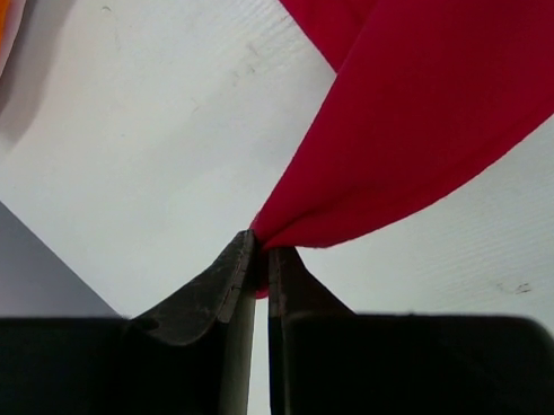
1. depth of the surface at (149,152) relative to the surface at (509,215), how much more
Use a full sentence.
Depth-wise, the surface at (149,152) exceeds the surface at (509,215) by 1.9 in.
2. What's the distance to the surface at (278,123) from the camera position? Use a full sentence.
The surface at (278,123) sits 9.2 in from the camera.
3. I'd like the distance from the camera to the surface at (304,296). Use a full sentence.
The distance between the camera and the surface at (304,296) comes out to 3.6 in.
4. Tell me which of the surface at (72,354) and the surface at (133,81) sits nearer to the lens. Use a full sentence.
Of the two, the surface at (72,354) and the surface at (133,81), the one nearest the camera is the surface at (72,354).
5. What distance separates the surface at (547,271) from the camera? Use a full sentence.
Relative to the camera, the surface at (547,271) sits at a depth of 9.1 in.
